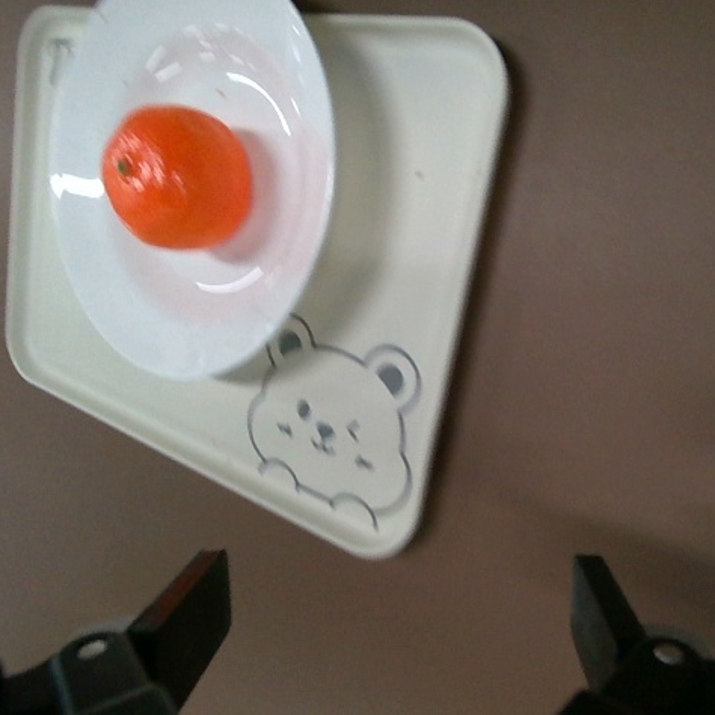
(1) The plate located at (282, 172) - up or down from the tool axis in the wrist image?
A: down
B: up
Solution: B
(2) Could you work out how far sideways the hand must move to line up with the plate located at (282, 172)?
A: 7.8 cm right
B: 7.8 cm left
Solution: B
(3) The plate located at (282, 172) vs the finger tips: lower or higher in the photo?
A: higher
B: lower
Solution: A
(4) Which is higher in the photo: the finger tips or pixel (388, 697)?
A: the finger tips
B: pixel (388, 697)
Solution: A
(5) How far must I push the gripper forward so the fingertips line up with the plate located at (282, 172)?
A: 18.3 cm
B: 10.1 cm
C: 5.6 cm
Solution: A
